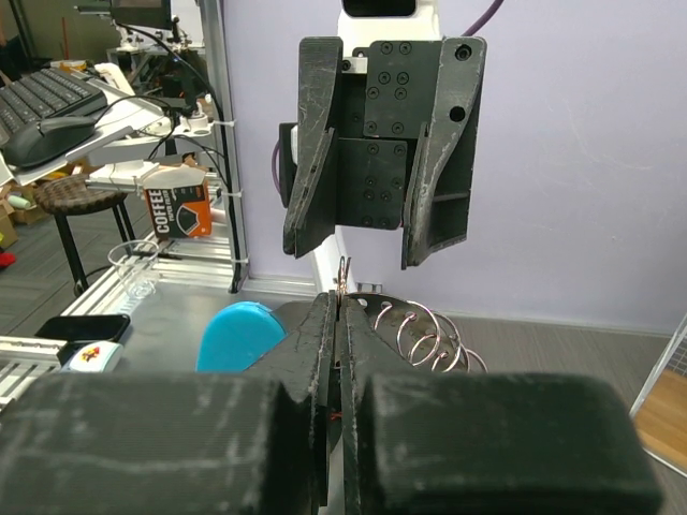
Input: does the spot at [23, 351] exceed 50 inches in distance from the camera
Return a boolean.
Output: false
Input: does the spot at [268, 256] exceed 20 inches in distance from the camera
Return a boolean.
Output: true
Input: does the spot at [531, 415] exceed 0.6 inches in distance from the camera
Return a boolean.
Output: true
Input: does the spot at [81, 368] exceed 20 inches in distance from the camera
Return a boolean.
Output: true
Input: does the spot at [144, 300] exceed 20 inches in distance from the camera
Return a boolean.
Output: true
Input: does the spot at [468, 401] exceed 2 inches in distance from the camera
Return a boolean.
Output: false
